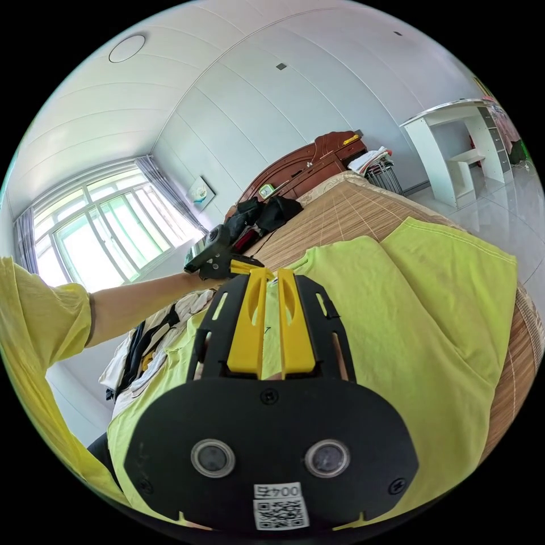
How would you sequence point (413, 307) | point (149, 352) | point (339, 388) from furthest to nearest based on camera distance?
point (149, 352) > point (413, 307) > point (339, 388)

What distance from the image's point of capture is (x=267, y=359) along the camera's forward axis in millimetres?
225

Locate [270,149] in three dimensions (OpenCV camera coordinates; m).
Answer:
(-0.031, -1.715, 1.731)

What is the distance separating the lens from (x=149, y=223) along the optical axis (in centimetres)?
210.0

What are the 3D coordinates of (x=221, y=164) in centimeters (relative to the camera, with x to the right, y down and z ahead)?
(-81.0, -174.8, 203.5)

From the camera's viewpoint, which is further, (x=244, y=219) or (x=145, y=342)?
(x=244, y=219)

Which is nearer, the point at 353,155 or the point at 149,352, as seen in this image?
the point at 149,352

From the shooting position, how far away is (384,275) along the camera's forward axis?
17.9 cm

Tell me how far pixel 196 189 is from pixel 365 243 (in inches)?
119.17

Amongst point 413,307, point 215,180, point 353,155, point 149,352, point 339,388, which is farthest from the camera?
point 215,180

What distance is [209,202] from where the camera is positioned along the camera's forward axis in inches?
97.55

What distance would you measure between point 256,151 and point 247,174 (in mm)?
363

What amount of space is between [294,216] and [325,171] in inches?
28.36

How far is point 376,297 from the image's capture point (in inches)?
6.66

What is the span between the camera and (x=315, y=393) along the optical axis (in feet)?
0.147

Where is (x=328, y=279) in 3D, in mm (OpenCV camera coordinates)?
(102, 5, 277)

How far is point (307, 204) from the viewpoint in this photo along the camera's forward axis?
1.568m

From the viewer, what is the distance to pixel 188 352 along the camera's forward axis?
42.1 centimetres

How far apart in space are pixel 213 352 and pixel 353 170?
180.0 centimetres

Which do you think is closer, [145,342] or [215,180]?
[145,342]

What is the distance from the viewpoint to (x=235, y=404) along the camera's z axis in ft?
0.138

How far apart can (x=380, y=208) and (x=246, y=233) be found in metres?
1.406

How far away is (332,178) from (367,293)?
1.722 metres
